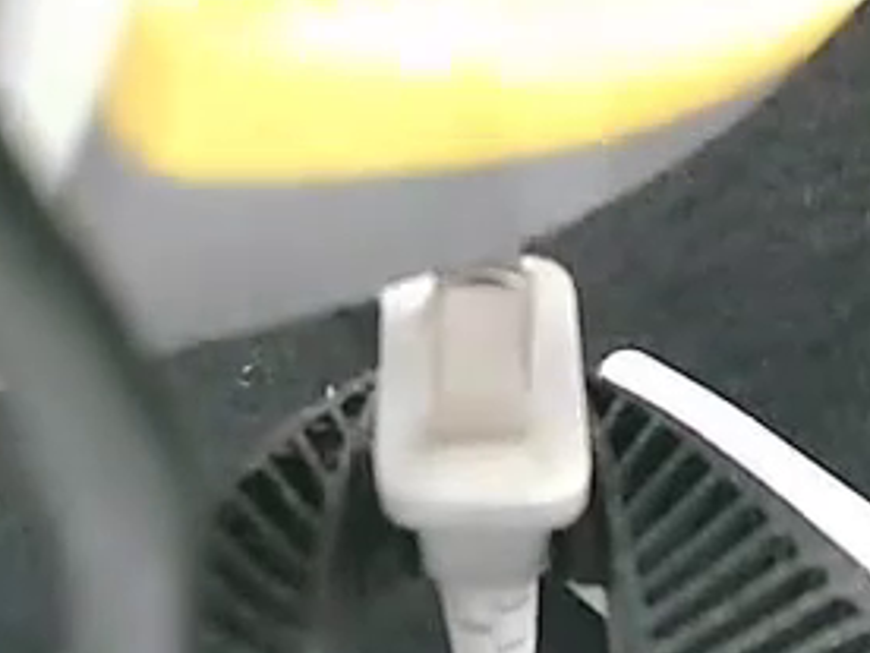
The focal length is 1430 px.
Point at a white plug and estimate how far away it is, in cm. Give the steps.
Position in the image: (483, 392)
Edges: (376, 486), (590, 467)
Apparent span = √((590 - 376)² + (486 - 467)²) = 215 px
True span ≈ 1.7 cm
Depth = focal length × true span / apparent span = 1430 × 1.7 / 215 = 11.3 cm
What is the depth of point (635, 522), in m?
0.11
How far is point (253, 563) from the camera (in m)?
0.10
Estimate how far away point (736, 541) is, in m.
0.10
